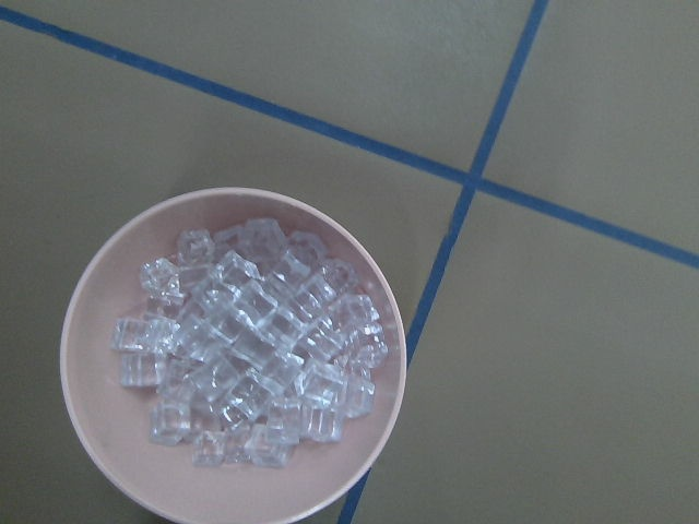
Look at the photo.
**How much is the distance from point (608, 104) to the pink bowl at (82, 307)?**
39.2 cm.

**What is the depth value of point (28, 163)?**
38.9 cm.

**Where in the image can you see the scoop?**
I can't tell, because I don't see any scoop.

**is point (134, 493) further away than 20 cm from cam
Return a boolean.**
True

